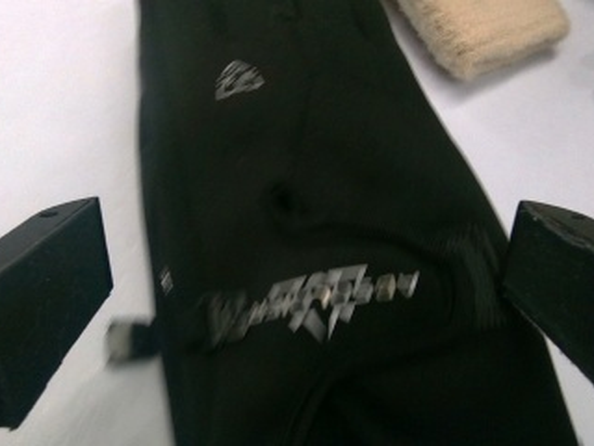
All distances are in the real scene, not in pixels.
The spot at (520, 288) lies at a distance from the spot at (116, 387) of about 114 millimetres.
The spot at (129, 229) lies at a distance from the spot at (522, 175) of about 158 millimetres.
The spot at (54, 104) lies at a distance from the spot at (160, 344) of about 110 millimetres.
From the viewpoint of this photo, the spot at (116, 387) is 121 millimetres away.
